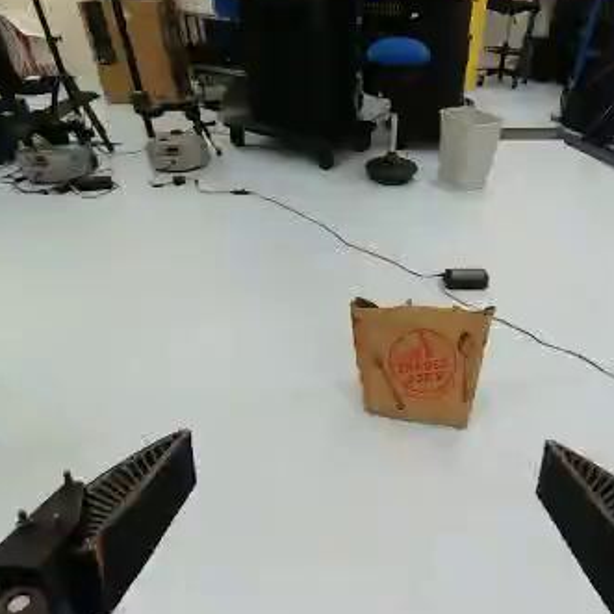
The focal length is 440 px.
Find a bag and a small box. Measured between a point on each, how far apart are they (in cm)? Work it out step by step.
Bag: at (423, 364), depth: about 120.3 cm
Small box: at (466, 277), depth: about 179.4 cm
Gap across the image: about 41.4 cm
Depth gap = 179.4 - 120.3 = 59.1 cm
Distance = sqrt(gap across the image^2 + depth gap^2) = sqrt(41.4^2 + 59.1^2) = 72.2 cm
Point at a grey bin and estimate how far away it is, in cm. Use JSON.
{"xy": [470, 147], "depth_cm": 243.3}
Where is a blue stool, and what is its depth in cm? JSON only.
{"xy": [396, 52], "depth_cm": 205.6}
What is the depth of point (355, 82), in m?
2.76
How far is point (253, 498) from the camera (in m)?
1.07
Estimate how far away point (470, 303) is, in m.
1.74
